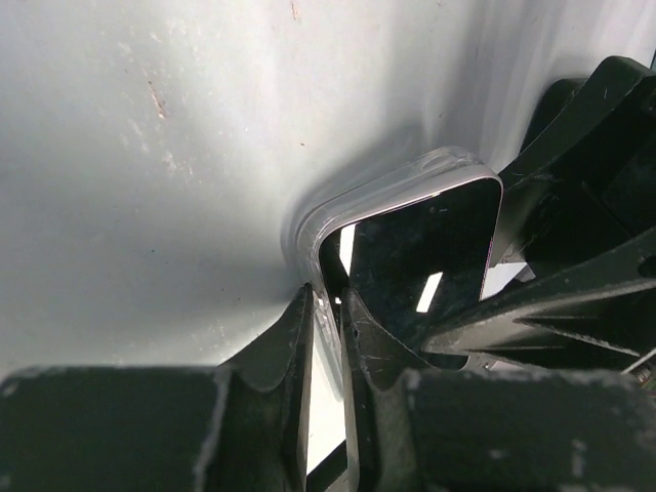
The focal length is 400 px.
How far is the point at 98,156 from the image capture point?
83 mm

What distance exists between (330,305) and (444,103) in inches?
3.71

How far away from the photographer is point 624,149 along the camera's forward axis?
16.4 cm

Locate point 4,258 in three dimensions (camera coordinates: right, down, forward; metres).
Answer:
(-0.065, 0.002, 0.079)

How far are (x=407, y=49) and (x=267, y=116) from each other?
5.9cm

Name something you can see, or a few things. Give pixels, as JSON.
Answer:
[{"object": "clear phone case", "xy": [319, 219]}]

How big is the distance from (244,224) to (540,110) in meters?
0.198

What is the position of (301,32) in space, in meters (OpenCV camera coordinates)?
(-0.008, -0.056, 0.103)

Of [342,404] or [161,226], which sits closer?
[161,226]

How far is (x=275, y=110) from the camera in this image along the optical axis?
10.8 cm

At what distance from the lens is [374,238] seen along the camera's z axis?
0.456ft

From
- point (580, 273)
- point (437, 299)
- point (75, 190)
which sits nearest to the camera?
point (75, 190)

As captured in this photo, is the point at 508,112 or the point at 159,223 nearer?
the point at 159,223

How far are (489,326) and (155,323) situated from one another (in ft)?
0.384

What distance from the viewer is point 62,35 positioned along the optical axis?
70mm

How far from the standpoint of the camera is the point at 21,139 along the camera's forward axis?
2.85 inches

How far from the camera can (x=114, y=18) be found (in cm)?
7.4

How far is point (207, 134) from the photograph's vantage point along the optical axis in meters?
0.097
